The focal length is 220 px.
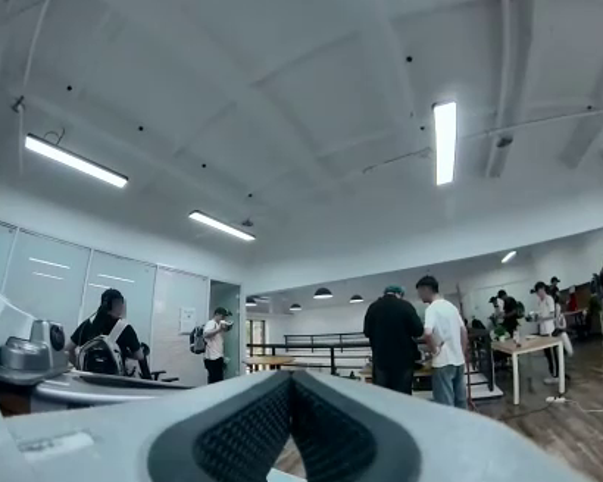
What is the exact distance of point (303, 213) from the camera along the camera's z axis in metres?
4.595

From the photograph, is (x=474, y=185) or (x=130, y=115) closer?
(x=130, y=115)

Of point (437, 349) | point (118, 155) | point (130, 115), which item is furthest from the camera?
point (118, 155)

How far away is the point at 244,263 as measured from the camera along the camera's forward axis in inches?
196.35

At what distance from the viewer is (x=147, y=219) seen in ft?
10.774

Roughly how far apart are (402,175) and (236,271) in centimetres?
374.8

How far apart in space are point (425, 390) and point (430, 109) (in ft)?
13.453

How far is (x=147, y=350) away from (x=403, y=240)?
4.171m

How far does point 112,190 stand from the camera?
2.830 m

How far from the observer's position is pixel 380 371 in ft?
6.394

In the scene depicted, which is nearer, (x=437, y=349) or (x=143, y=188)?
(x=437, y=349)

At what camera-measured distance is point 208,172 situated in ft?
10.884

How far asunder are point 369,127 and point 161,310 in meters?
4.087

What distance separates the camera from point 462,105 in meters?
2.145

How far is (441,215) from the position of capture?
334.8cm

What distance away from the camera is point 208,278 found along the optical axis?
4042 mm

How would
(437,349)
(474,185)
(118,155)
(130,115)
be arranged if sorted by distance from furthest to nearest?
(474,185), (118,155), (130,115), (437,349)

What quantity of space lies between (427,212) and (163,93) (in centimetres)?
406.8

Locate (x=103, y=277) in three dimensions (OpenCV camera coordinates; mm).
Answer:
(-2778, 464, 2465)

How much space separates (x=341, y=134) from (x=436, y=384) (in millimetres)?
3041

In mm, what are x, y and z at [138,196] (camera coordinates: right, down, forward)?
(-2703, -791, 3202)

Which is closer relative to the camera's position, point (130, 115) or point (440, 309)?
point (440, 309)

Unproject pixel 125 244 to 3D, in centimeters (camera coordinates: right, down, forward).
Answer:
(-268.8, 1.8, 287.1)
